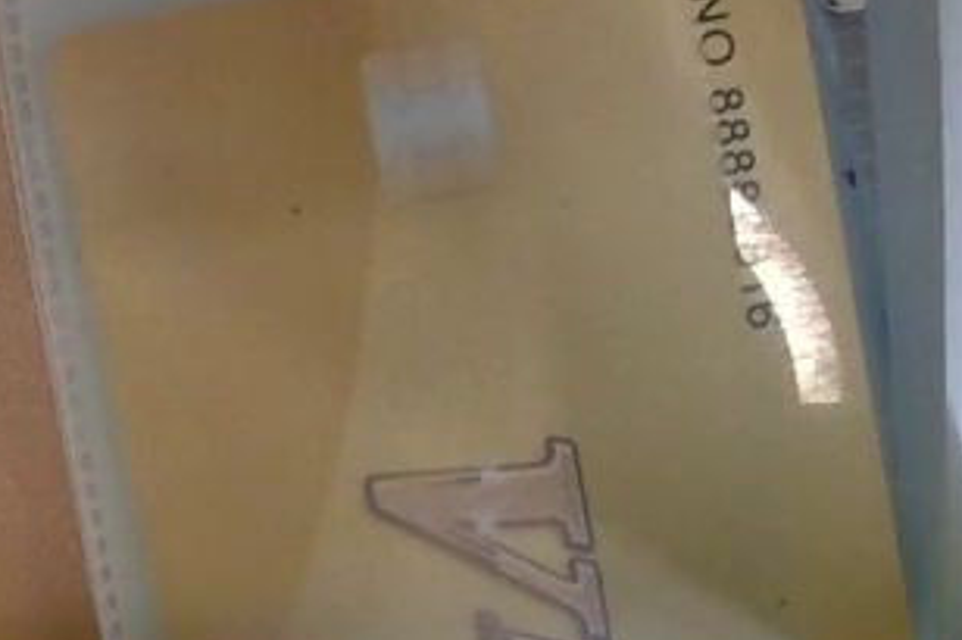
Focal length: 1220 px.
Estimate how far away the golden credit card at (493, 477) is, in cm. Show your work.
Actual size ≈ 5.6 cm
Endpoints: (138, 542), (866, 410)
Size in the image = √((866 - 138)² + (542 - 410)²) = 740 px
Distance from the camera = focal length · actual size / size in the image = 1220 · 5.6 / 740 = 9.2 cm
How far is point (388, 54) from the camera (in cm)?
9.0
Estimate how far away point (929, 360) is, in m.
0.09
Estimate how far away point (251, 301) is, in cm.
9.1
